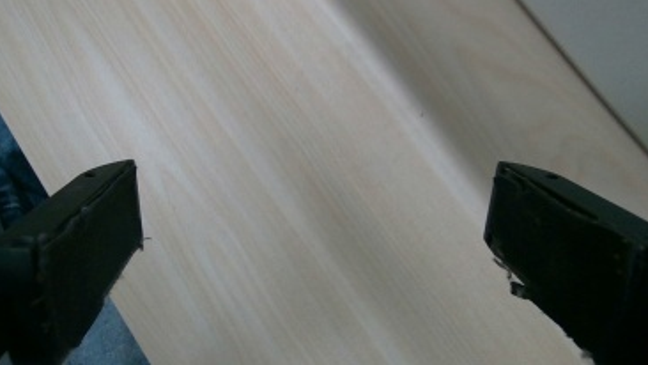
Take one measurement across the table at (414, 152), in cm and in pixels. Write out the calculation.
True size ≈ 34.6 cm
Opposite edges: (25, 152), (640, 152)
Size in the image = 640 − 25 = 615 px
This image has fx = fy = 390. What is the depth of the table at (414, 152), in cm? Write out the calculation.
Depth = focal length × true size / size in the image = 390 × 34.6 / 615 = 21.9 cm
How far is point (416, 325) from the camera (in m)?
0.202
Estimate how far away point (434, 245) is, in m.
0.206
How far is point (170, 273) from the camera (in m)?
0.216
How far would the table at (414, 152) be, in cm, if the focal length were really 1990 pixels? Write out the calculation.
Depth = focal length × true size / size in the image = 1990 × 34.6 / 615 = 112.0 cm
